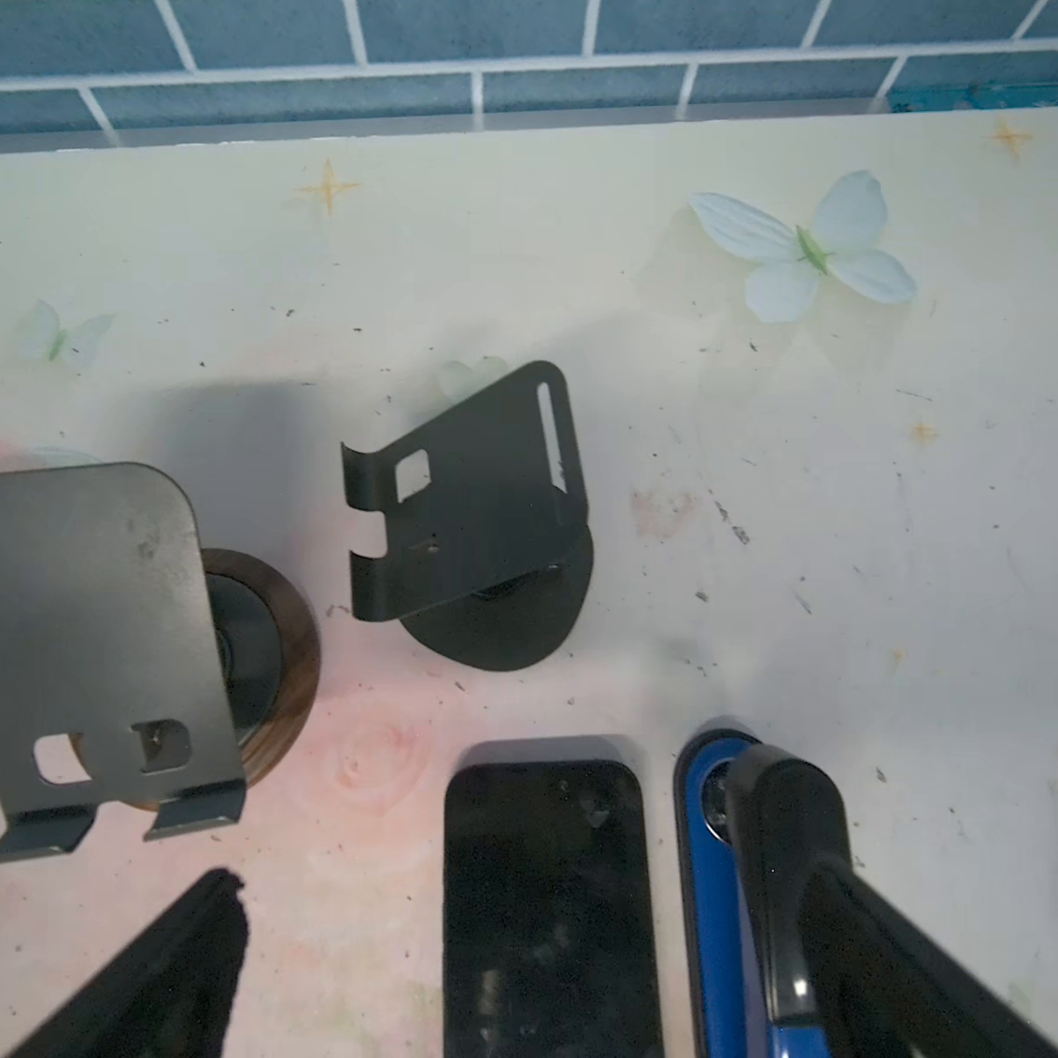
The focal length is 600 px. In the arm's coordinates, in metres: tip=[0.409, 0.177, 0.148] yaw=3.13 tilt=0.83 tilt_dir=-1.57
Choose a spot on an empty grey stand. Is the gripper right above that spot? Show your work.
Empty grey stand: at (65, 631)
Going straight down, the gripper lands at: (510, 839)
Gap right in the picture ~ -0.126 m
Gap up in the picture ~ 0.055 m
Picture right, in the arm's axes = (cos(yaw), sin(yaw)) = (cos(3.13), sin(3.13)) = (-1.000, 0.012)
Picture up, in the arm's axes = (-sin(yaw), cos(yaw)) = (-0.012, -1.000)
Move = gap right * picture right + gap up * picture up = -0.126 * (-1.000, 0.012) + 0.055 * (-0.012, -1.000) = (0.125, -0.057) m
New position = tip + move = (0.409, 0.177) + (0.125, -0.057) = (0.534, 0.120) m
Distance to move = sqrt(0.125**2 + (-0.057)**2) = 0.137 m
Lined up (within 0.02 m)? 0.137 >= 0.02, so no
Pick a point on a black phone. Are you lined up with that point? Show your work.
Black phone: at (541, 897)
Going straight down, the gripper lands at: (510, 839)
Gap right in the picture ~ 0.011 m
Gap up in the picture ~ -0.018 m
Picture right, in the arm's axes = (cos(yaw), sin(yaw)) = (cos(3.13), sin(3.13)) = (-1.000, 0.012)
Picture up, in the arm's axes = (-sin(yaw), cos(yaw)) = (-0.012, -1.000)
Move = gap right * picture right + gap up * picture up = 0.011 * (-1.000, 0.012) + (-0.018) * (-0.012, -1.000) = (-0.011, 0.018) m
New position = tip + move = (0.409, 0.177) + (-0.011, 0.018) = (0.398, 0.195) m
Distance to move = sqrt((-0.011)**2 + 0.018**2) = 0.021 m
Lined up (within 0.02 m)? 0.021 >= 0.02, so no
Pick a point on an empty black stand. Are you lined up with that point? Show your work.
Empty black stand: at (469, 512)
Going straight down, the gripper lands at: (510, 839)
Gap right in the picture ~ -0.012 m
Gap up in the picture ~ 0.090 m
Picture right, in the arm's axes = (cos(yaw), sin(yaw)) = (cos(3.13), sin(3.13)) = (-1.000, 0.012)
Picture up, in the arm's axes = (-sin(yaw), cos(yaw)) = (-0.012, -1.000)
Move = gap right * picture right + gap up * picture up = -0.012 * (-1.000, 0.012) + 0.090 * (-0.012, -1.000) = (0.011, -0.090) m
New position = tip + move = (0.409, 0.177) + (0.011, -0.090) = (0.420, 0.087) m
Distance to move = sqrt(0.011**2 + (-0.090)**2) = 0.091 m
Lined up (within 0.02 m)? 0.091 >= 0.02, so no
